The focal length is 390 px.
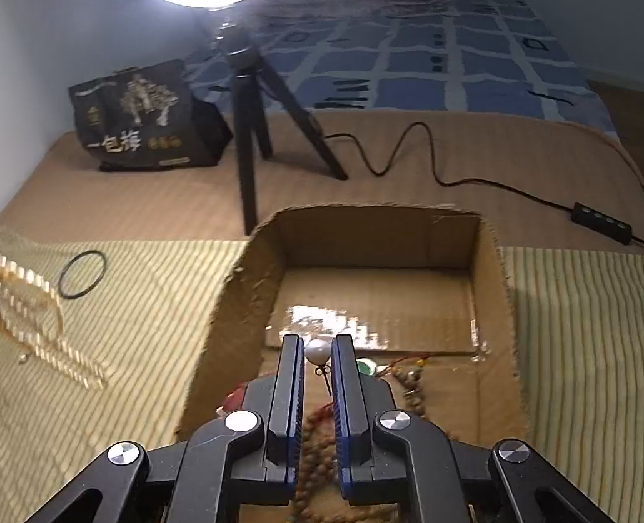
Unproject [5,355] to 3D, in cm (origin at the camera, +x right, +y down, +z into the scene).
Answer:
(-35.3, 11.0, 31.5)

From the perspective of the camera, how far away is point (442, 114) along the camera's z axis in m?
0.468

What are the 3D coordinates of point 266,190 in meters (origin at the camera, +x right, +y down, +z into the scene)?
(-0.062, -0.078, 0.420)

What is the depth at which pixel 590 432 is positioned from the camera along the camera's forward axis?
19.1 cm

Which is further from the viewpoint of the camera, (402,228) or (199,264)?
(199,264)

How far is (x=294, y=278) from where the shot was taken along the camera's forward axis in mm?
315

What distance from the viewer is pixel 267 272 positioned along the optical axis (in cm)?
29.4

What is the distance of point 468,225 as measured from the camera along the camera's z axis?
26.2 centimetres

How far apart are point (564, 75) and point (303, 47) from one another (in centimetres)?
56.4

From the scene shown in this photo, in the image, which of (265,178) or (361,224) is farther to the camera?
(265,178)

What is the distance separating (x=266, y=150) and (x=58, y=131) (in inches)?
20.84

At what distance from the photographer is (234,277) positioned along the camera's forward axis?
10.08 inches

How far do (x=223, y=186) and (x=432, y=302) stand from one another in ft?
0.928

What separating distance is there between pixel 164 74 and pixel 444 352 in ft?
1.364

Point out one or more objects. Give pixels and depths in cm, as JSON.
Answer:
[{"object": "striped cloth", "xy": [125, 330], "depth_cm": 31.6}, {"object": "dark bag", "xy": [143, 119], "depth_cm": 44.1}, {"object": "open cardboard box", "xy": [496, 307], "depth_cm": 22.1}]

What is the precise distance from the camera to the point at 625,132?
0.927 m

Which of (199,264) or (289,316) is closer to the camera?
(289,316)

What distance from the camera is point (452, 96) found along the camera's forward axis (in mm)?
525
